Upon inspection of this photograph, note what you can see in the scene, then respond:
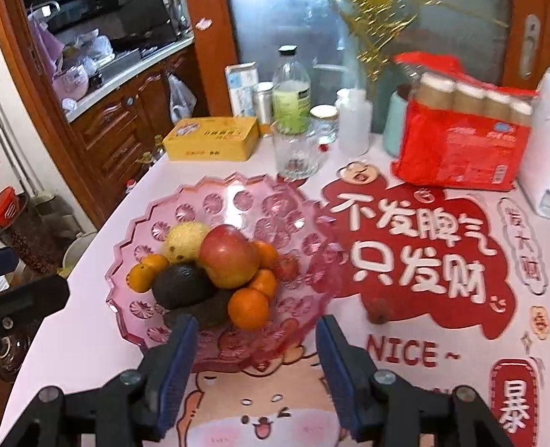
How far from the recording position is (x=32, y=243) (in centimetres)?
94.9

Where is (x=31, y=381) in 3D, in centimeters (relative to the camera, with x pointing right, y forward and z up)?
(-35.1, 25.9, -22.2)

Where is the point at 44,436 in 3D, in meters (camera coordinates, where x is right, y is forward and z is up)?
(-0.055, 0.038, -0.050)

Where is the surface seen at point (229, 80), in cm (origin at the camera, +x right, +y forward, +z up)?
(-9.6, 57.8, 31.7)

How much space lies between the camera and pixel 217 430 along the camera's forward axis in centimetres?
24.0

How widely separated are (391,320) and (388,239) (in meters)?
0.128

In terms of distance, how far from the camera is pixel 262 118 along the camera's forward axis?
0.587 meters

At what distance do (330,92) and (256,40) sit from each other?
0.204 meters

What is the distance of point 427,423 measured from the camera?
0.196 feet

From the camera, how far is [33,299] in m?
0.087

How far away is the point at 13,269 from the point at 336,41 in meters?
0.652

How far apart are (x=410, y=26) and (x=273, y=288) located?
561 mm

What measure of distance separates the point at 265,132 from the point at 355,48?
27.8cm

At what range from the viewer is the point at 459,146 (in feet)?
1.320

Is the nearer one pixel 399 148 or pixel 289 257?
pixel 289 257

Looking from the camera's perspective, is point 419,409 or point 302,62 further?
point 302,62

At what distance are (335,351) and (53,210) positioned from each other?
1.514 meters

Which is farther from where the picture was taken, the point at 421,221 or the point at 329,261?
the point at 421,221

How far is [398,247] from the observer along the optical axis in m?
0.391

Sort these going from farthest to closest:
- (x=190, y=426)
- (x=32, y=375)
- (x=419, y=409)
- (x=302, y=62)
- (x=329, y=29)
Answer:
(x=302, y=62) > (x=329, y=29) > (x=32, y=375) > (x=190, y=426) > (x=419, y=409)

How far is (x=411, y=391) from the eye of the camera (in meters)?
0.066

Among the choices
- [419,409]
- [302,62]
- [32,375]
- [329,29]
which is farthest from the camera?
[302,62]

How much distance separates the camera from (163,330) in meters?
0.283
